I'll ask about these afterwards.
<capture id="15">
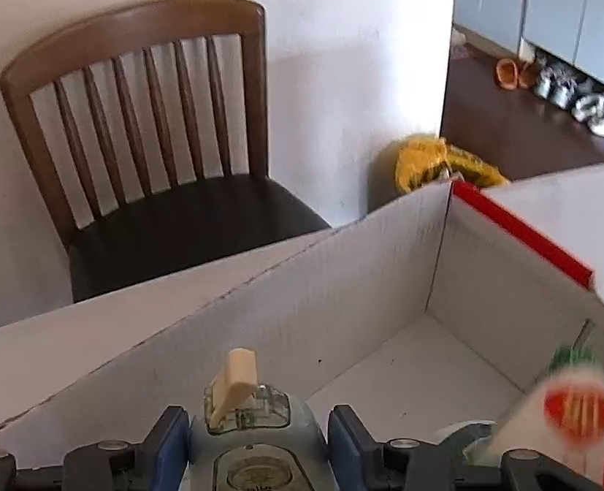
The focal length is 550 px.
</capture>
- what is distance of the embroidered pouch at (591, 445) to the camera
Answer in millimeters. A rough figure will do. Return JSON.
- {"result_mm": 119}
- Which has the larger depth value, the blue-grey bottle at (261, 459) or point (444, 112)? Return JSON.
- {"result": "point (444, 112)"}
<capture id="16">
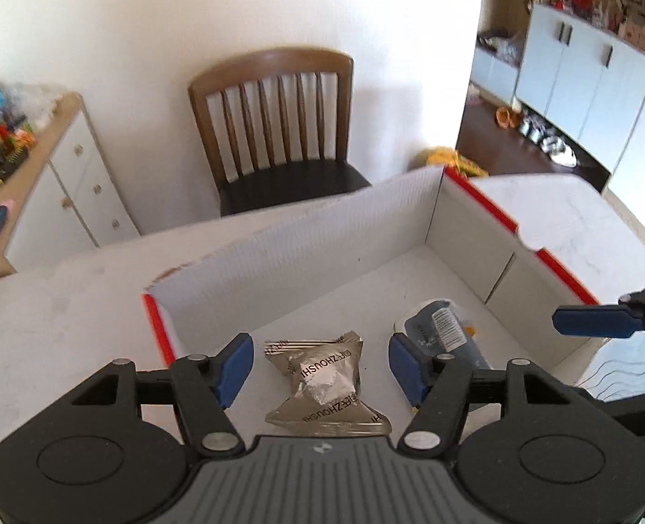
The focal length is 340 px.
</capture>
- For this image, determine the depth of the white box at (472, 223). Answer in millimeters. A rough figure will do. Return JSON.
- {"result_mm": 297}
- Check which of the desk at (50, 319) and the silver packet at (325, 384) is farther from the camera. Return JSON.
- {"result": "desk"}
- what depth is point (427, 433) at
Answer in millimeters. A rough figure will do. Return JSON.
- {"result_mm": 62}
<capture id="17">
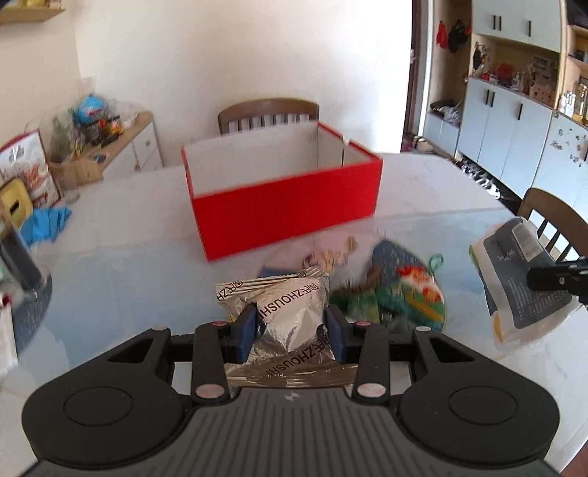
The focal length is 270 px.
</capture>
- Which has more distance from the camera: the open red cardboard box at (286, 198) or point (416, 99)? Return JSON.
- {"result": "point (416, 99)"}
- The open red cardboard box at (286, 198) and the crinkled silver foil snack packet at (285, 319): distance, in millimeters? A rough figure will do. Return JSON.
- {"result_mm": 240}
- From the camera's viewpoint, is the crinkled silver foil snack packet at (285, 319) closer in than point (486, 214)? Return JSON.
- {"result": true}
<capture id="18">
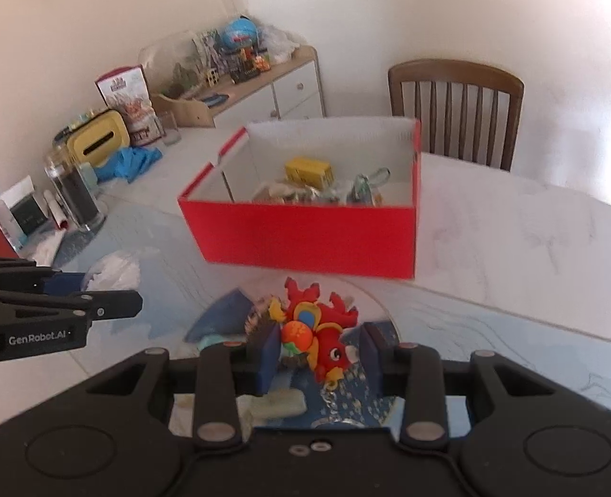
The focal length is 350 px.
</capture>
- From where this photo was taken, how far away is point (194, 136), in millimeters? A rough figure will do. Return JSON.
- {"result_mm": 856}
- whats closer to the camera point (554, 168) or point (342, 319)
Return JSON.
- {"result": "point (342, 319)"}
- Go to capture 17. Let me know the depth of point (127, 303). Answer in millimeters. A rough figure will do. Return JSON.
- {"result_mm": 320}
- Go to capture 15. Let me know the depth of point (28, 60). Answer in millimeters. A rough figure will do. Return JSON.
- {"result_mm": 725}
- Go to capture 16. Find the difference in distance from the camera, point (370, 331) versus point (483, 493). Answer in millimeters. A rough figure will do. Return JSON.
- {"result_mm": 268}
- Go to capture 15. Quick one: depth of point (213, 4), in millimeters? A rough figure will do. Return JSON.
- {"result_mm": 837}
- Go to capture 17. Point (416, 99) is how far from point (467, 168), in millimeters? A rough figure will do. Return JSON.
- {"result_mm": 1123}
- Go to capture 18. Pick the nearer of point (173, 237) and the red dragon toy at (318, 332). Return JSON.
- {"result": "red dragon toy at (318, 332)"}
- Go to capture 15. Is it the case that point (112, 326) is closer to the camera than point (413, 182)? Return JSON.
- {"result": true}
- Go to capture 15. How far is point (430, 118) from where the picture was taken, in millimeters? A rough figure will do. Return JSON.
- {"result_mm": 1352}
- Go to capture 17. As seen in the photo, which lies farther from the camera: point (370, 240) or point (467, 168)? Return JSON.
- {"result": "point (467, 168)"}
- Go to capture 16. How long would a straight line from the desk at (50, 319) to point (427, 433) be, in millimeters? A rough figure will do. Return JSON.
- {"result_mm": 434}
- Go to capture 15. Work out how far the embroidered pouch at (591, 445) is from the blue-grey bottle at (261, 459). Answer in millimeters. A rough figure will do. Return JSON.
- {"result_mm": 84}
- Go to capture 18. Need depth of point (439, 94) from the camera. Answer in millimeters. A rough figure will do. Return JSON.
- {"result_mm": 1060}
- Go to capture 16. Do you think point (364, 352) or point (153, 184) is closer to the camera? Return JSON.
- {"result": "point (364, 352)"}
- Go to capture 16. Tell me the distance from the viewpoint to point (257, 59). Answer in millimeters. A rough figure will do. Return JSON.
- {"result_mm": 777}
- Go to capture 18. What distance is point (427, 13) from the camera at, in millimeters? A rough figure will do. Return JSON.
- {"result_mm": 927}
